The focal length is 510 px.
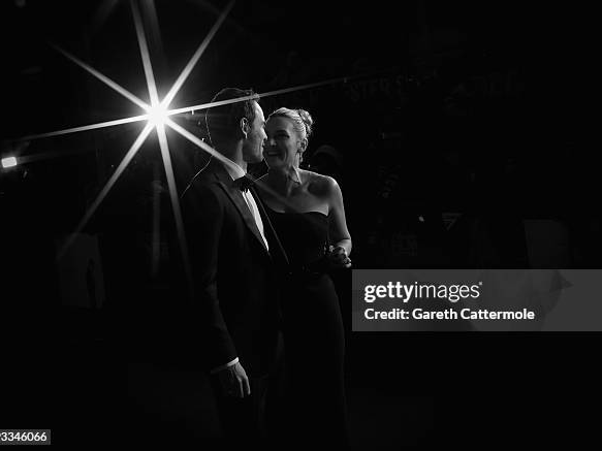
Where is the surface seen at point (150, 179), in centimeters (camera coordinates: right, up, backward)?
(-146, 45, -487)

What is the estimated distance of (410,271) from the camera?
3479 mm

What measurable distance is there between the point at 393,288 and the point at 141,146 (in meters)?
3.12

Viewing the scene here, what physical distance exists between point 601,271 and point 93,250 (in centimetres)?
420

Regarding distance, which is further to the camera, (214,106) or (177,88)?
(177,88)

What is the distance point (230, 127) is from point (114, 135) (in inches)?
170

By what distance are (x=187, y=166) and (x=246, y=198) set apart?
3210 mm

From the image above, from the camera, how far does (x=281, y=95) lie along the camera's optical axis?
4772 mm

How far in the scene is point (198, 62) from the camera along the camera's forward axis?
5.38m

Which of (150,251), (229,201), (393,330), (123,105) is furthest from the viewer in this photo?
(123,105)

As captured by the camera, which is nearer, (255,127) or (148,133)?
(255,127)

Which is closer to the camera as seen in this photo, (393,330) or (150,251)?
(393,330)

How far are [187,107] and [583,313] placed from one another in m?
3.66

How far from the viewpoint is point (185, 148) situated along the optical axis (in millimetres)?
4937

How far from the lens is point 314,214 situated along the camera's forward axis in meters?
2.11

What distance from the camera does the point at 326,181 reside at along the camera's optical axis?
7.39ft

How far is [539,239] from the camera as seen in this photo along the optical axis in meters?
3.74

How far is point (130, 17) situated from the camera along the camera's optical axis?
19.5 ft

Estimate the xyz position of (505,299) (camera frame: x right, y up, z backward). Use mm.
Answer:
(1397, -508, -3469)

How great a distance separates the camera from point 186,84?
5338 mm

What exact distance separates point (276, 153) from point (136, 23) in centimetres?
429

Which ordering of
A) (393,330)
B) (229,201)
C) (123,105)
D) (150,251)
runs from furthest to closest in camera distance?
1. (123,105)
2. (150,251)
3. (393,330)
4. (229,201)

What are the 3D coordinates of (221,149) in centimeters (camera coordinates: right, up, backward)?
(-27, 26, -170)
